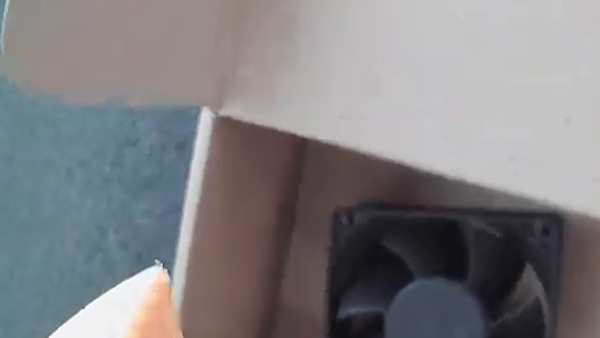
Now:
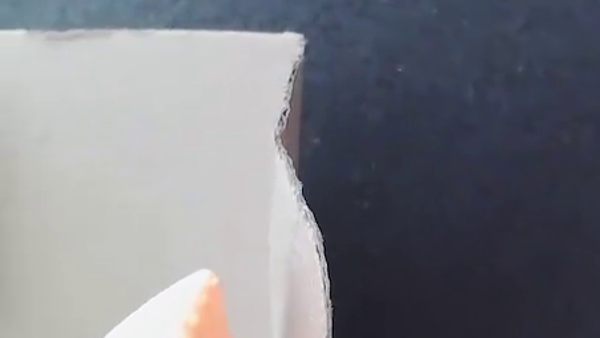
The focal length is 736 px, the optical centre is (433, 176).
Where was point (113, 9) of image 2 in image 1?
out of view
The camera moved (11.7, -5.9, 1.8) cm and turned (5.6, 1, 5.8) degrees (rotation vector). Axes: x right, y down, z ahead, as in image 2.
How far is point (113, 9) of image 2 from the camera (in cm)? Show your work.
Match in image 1: out of view, so can't triangulate
Estimated depth ≈ 31.1 cm
